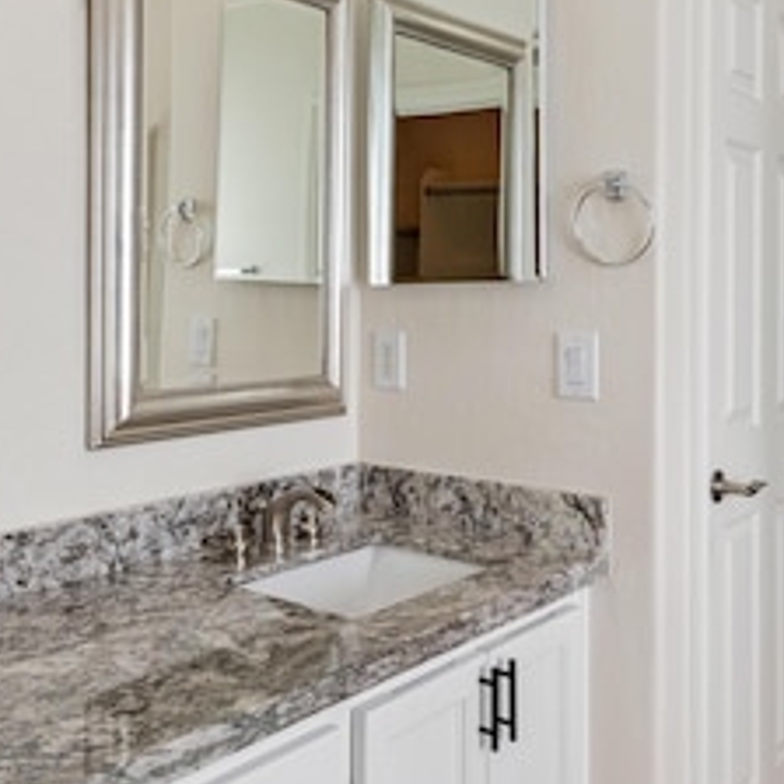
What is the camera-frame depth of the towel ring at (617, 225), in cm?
194.0
